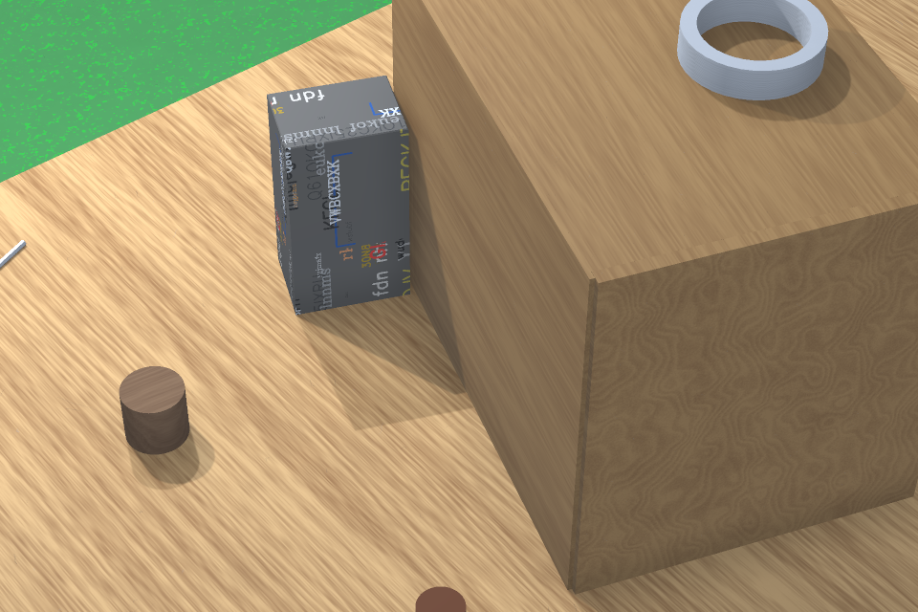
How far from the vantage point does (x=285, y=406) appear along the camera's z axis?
1557mm

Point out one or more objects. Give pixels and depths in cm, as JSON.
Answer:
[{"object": "cylinder", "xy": [154, 410], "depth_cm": 149.2}]

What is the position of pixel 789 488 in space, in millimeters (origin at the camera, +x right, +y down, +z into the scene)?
(229, 126, 1436)

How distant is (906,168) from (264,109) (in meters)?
0.69

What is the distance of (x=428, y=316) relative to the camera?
5.333 feet

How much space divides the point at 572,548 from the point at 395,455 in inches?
7.07

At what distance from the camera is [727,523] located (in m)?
1.44

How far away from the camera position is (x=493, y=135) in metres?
1.35

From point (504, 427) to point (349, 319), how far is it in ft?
0.64

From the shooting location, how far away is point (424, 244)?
1.59m

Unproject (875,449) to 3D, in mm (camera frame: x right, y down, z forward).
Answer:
(289, 100, 1442)

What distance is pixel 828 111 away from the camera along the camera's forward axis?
134.8 cm

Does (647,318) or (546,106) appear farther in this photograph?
(546,106)

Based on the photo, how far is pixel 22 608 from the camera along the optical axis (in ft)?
4.65

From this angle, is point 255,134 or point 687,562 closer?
point 687,562

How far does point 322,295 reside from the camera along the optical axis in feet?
5.32

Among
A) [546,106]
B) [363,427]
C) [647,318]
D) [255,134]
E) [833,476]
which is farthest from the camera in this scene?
[255,134]

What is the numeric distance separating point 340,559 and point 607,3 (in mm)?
429
